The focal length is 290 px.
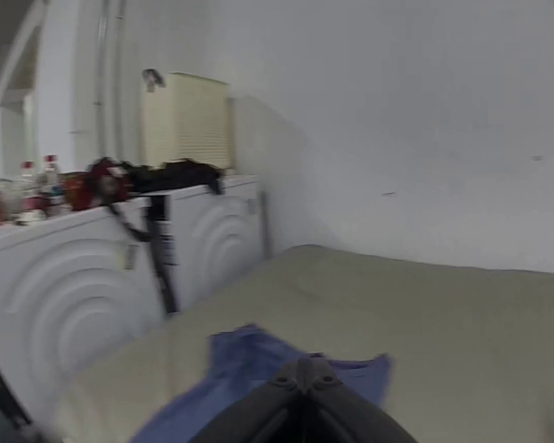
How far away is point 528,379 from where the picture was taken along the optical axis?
0.365 metres

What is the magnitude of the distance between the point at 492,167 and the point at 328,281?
79.2 centimetres

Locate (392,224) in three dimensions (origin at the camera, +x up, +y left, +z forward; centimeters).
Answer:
(-0.9, -49.7, 118.5)

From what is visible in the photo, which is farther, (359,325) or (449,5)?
(449,5)

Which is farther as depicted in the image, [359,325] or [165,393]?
[359,325]

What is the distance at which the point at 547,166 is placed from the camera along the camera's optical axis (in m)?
0.792

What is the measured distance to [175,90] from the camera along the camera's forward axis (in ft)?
3.649

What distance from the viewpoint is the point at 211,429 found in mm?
64

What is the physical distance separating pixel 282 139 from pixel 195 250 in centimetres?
69.7

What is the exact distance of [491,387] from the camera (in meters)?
0.383

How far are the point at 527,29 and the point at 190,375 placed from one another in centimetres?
162.4

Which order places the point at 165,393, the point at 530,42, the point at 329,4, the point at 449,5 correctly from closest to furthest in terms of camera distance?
the point at 165,393
the point at 530,42
the point at 449,5
the point at 329,4

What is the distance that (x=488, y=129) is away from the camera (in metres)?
0.902

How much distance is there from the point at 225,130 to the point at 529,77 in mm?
1397

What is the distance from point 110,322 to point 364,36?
4.635ft

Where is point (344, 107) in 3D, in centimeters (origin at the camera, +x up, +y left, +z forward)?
(50.6, -28.3, 119.3)

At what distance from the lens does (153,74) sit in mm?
1116

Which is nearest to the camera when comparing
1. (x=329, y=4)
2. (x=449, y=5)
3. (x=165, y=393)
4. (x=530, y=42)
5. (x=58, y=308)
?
(x=165, y=393)

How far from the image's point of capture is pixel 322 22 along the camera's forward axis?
1.145 meters

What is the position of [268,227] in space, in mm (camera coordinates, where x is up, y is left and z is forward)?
(-29, 45, 1523)

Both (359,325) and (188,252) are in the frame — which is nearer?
(359,325)

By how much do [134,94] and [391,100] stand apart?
1.469 m

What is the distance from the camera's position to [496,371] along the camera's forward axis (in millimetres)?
415
